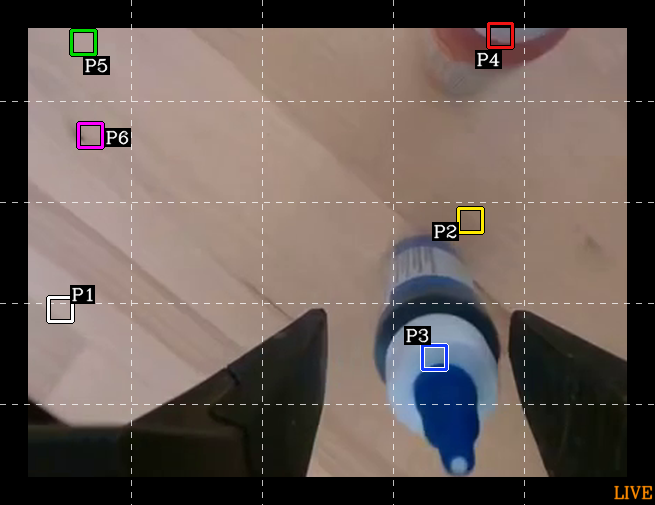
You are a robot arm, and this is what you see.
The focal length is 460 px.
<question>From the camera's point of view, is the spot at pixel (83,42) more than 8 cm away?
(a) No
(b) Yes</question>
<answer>(b) Yes</answer>
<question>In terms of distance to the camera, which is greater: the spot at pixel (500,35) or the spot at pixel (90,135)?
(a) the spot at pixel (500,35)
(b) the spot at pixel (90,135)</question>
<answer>(b) the spot at pixel (90,135)</answer>
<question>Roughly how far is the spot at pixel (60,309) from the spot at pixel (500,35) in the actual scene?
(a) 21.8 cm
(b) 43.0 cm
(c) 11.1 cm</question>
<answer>(a) 21.8 cm</answer>
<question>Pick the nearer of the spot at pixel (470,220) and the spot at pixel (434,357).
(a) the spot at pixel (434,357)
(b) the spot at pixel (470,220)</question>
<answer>(a) the spot at pixel (434,357)</answer>
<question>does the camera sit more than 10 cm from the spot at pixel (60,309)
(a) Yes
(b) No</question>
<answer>(a) Yes</answer>
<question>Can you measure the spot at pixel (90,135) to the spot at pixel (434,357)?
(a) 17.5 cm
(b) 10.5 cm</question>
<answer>(a) 17.5 cm</answer>
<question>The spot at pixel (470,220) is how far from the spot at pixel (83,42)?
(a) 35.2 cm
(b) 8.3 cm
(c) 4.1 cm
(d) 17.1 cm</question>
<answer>(d) 17.1 cm</answer>
